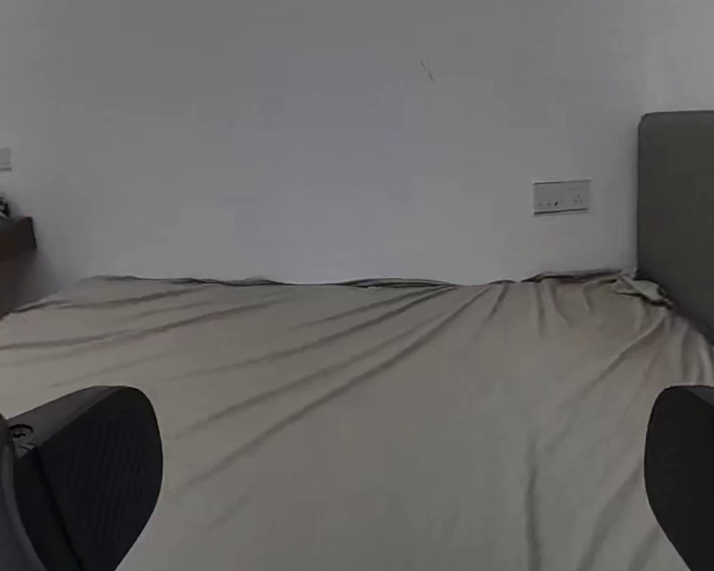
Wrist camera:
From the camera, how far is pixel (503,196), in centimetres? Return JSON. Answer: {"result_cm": 129.3}
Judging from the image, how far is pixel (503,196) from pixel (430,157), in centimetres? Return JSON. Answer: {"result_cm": 24.9}
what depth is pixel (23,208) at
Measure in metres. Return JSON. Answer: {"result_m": 1.616}
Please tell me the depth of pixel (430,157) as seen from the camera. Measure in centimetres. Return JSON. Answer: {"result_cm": 128.7}
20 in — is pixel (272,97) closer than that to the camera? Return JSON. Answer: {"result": false}
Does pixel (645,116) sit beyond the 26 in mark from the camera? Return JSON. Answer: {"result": true}
